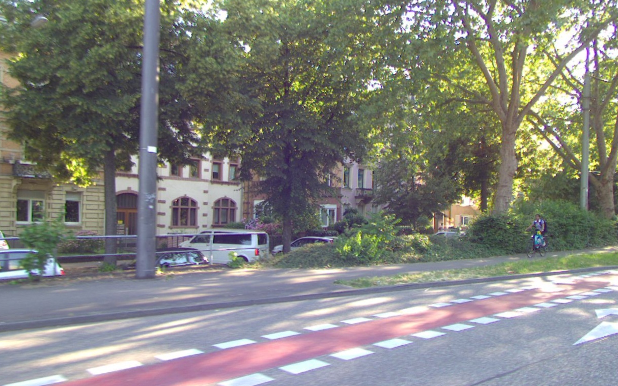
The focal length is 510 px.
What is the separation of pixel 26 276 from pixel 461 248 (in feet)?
46.2

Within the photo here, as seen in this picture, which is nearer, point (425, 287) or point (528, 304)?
point (528, 304)

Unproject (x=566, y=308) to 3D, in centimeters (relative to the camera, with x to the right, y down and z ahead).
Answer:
(423, 186, 865)

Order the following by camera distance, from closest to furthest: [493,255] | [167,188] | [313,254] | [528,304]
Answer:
[528,304]
[313,254]
[493,255]
[167,188]

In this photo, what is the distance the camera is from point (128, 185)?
34.3 meters

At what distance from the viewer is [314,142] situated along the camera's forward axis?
26020 mm

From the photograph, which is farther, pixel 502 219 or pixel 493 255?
pixel 502 219

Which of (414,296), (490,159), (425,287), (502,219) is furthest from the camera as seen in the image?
(490,159)

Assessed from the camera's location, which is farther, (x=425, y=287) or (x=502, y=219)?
(x=502, y=219)

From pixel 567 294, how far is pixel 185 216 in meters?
32.3

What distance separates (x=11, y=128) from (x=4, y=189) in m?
12.2

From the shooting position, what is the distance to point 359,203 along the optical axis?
52821mm

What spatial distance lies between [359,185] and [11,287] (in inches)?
1778

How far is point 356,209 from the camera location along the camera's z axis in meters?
49.5

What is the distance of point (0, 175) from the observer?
93.0ft

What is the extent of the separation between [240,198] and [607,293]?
3307 cm

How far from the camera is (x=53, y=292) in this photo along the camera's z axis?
8.55 meters

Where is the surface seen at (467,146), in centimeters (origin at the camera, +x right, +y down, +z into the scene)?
(1199, -343, 3988)

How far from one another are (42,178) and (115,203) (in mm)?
11999

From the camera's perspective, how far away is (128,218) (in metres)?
34.4

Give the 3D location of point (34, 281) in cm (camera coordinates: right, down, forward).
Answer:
(-549, 170, 966)

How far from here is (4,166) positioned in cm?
2865

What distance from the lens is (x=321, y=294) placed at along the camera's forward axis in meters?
9.65
